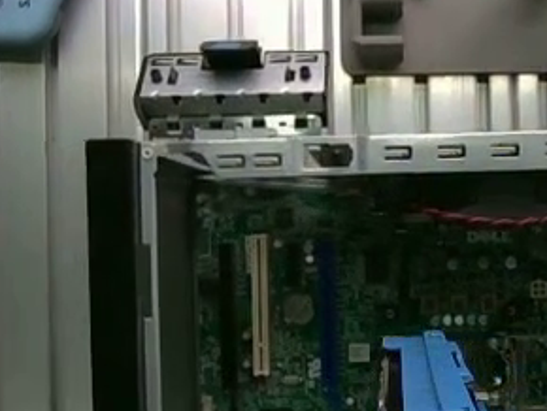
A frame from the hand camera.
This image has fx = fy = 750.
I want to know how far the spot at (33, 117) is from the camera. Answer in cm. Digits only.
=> 50.6
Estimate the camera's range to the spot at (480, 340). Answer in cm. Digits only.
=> 44.4
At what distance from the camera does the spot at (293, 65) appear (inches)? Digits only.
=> 14.0
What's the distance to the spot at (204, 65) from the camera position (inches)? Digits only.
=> 14.2
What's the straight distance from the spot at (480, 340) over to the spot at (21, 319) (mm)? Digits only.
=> 293
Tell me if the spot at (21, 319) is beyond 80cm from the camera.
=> No
